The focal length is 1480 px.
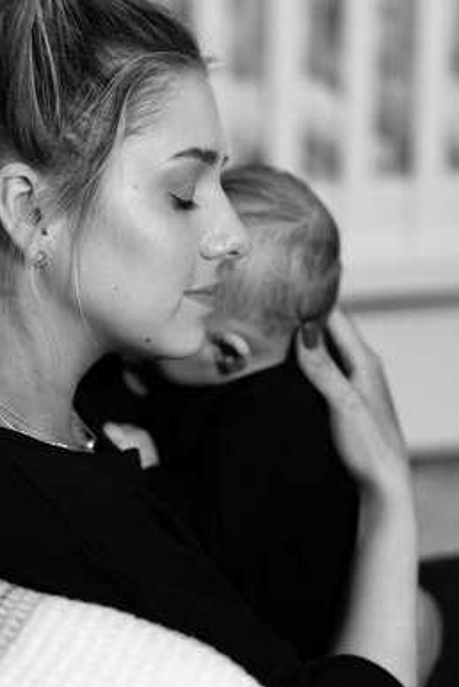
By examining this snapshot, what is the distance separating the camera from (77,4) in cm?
121

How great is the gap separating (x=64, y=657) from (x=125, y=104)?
47cm

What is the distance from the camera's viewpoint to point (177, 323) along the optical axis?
1.29m

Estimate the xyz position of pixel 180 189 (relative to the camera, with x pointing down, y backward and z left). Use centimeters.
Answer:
(-13, -123, 4)

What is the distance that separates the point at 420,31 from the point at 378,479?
4.31 ft

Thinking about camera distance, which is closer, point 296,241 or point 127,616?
point 127,616

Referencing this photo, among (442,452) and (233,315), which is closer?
(233,315)

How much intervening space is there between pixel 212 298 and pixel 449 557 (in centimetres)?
60

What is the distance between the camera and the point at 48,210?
1.21 metres

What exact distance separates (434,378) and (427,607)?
42.0 inches

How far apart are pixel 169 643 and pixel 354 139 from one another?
66.9 inches

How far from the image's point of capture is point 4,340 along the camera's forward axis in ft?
4.11

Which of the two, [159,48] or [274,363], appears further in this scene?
[274,363]

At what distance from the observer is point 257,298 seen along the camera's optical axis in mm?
1528

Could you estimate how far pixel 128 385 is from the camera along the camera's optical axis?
65.9 inches

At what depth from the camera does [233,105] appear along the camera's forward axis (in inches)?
109

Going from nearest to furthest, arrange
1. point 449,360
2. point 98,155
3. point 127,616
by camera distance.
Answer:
point 127,616 → point 98,155 → point 449,360

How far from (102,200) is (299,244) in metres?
0.38

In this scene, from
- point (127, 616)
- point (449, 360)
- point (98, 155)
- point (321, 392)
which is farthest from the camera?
point (449, 360)

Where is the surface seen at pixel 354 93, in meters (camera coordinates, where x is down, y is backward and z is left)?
(-0.43, -2.55, -0.22)

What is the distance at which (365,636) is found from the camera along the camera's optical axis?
4.27 feet

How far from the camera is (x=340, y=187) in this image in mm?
2647

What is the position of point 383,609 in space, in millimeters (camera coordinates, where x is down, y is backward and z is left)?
(237, -1316, -137)
